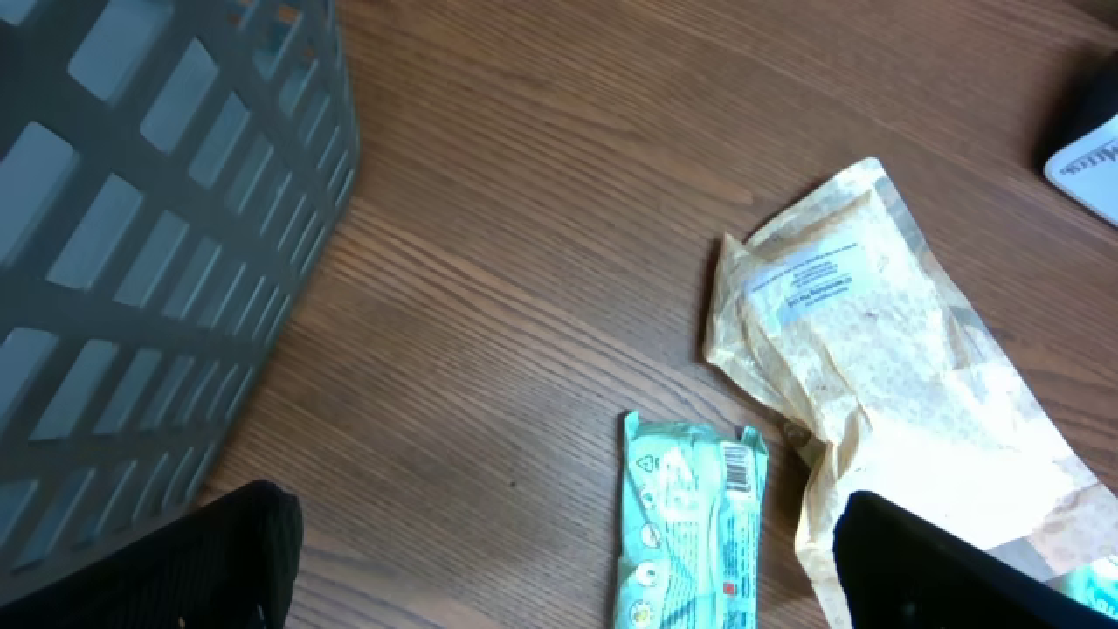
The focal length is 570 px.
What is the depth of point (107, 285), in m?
0.138
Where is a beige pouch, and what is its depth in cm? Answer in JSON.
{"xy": [848, 334], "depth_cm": 29.0}
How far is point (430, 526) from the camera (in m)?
0.297
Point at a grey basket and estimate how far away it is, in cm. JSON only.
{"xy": [180, 123], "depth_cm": 14.0}
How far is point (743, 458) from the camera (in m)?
0.298
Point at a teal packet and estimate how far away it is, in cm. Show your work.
Position in the image: (692, 483)
Edges: (623, 520), (761, 526)
Size in the image = √((761 − 623)² + (526 − 520)²) = 138 px
True size ≈ 7.0 cm
Distance = focal length × true size ÷ size in the image = 570 × 7.0 ÷ 138 = 28.9 cm
